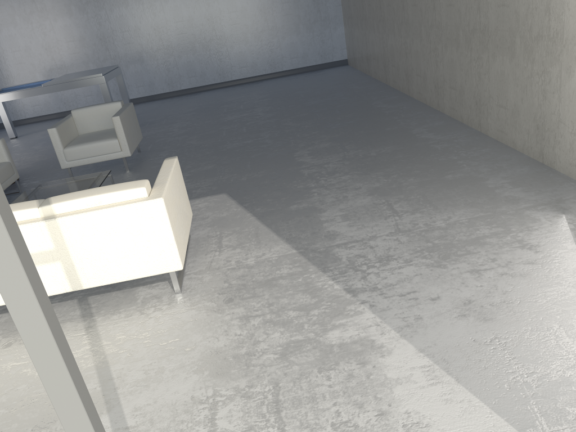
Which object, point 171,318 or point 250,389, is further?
point 171,318

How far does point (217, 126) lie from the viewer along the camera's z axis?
669 cm

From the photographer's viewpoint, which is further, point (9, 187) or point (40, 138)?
point (40, 138)

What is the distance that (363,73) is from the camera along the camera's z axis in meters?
8.60

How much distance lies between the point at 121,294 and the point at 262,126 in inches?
146

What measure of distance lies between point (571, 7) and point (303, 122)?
3.41 meters

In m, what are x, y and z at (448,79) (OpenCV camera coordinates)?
(1.65, -1.41, 5.12)

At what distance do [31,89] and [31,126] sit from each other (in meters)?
2.49

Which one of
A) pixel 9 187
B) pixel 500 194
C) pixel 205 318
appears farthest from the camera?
pixel 9 187

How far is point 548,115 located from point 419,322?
2128mm

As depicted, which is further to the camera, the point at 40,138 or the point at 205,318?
the point at 40,138

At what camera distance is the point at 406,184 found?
3.77 metres

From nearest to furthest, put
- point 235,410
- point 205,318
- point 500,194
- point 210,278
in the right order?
point 235,410 → point 205,318 → point 210,278 → point 500,194

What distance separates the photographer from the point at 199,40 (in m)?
9.33

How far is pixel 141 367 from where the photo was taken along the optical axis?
2301 mm

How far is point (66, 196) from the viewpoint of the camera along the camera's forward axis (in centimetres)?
269

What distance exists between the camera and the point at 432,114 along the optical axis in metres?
5.46

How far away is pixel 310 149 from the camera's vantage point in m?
4.99

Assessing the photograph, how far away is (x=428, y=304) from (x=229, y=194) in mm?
2241

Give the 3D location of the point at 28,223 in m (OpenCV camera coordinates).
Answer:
(-1.35, 0.04, 2.58)

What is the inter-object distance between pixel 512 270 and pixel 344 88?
5629 mm

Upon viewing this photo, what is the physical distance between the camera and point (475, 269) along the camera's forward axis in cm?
259

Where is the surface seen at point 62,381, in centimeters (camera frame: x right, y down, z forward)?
(-39, 28, 85)
